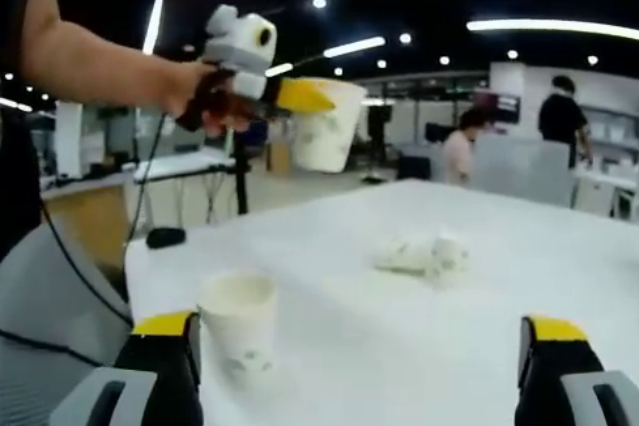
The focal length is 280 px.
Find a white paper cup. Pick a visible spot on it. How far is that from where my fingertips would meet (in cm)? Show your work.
Where the fingertips would meet: at (379, 309), depth ~ 12.8 cm
White paper cup: at (323, 139), depth ~ 24.5 cm
Ahead = object depth - fingertip depth = 24.5 - 12.8 = 11.7 cm
Right of the fingertips ~ -4.1 cm
Down from the fingertips ~ -10.7 cm
Distance = sqrt(ahead**2 + right**2 + down**2) = sqrt(11.7**2 + (-4.1)**2 + (-10.7)**2) = 16.4 cm
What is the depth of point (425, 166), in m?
4.430
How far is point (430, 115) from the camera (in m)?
5.036
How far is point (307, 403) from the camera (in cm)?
19.5
